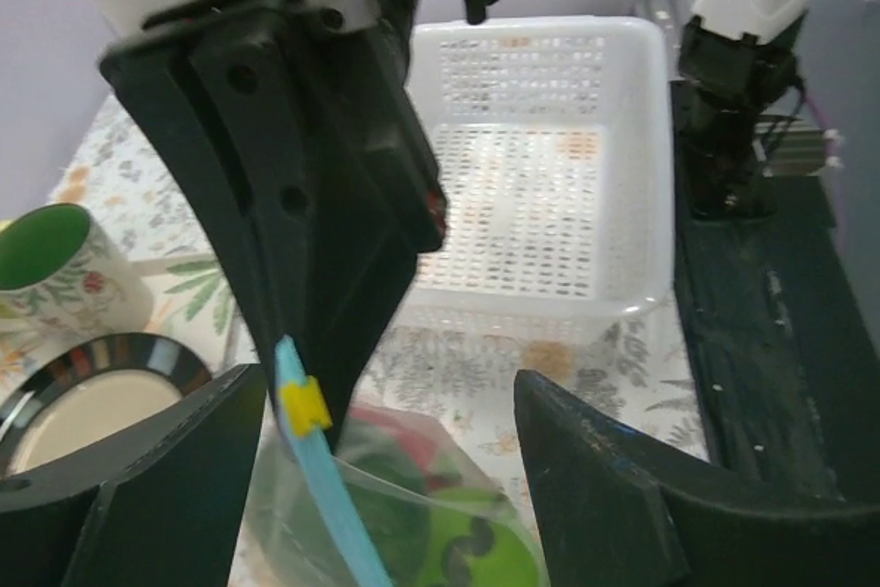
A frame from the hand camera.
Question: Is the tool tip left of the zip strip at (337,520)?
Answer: No.

